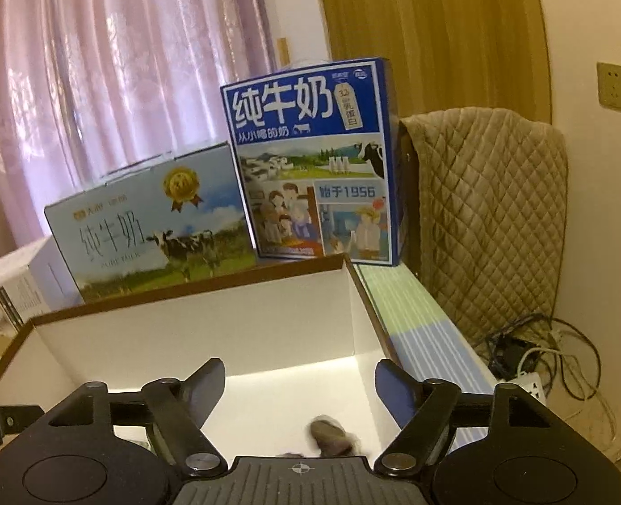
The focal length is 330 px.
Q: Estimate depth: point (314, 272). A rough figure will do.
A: 28 cm
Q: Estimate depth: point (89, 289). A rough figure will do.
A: 41 cm
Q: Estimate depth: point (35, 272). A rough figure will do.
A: 39 cm
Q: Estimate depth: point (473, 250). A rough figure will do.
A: 57 cm
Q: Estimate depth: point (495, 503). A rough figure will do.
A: 4 cm
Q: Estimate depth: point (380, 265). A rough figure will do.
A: 47 cm
